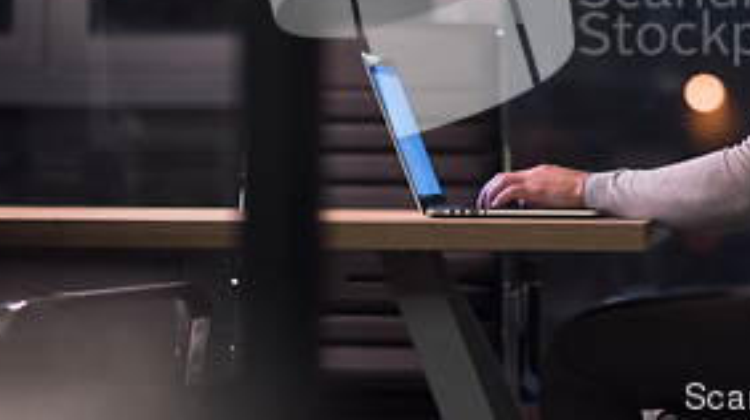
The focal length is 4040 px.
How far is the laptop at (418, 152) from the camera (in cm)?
541.8
